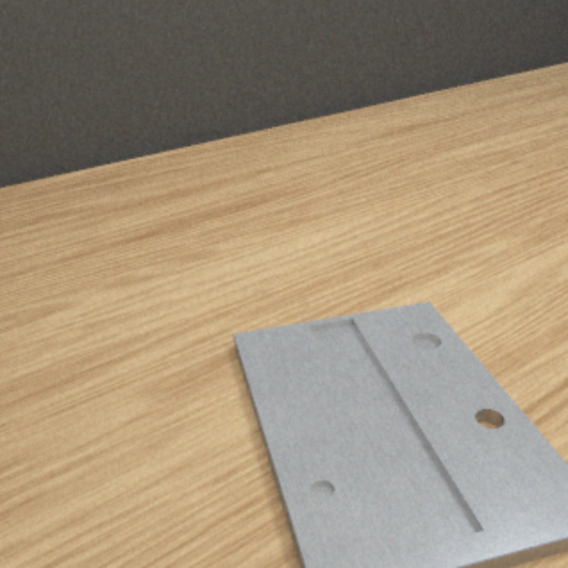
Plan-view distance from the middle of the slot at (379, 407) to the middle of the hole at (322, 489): 2.5 inches
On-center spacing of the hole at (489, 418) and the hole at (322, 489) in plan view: 3.9 inches
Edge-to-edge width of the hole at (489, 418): 0.6 inches
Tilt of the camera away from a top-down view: 60 degrees
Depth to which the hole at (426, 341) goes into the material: 0.2 inches
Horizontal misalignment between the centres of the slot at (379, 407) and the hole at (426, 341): 2.8 inches
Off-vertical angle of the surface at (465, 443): 90 degrees
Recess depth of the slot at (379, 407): 0.2 inches
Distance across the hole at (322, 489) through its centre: 0.4 inches
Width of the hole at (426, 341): 0.7 inches
